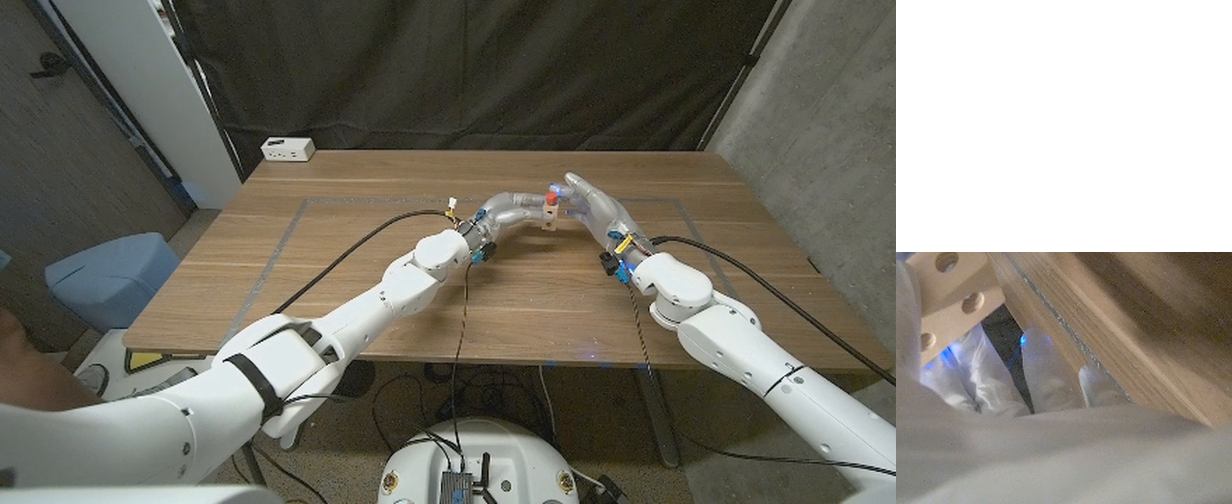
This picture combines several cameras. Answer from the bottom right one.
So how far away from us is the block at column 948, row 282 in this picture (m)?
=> 0.113 m
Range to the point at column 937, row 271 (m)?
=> 0.113 m
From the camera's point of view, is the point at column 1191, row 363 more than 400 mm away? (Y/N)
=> N
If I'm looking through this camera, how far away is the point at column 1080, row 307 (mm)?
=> 301 mm
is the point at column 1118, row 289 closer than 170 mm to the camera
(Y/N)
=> N
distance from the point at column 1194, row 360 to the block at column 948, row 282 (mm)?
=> 147 mm
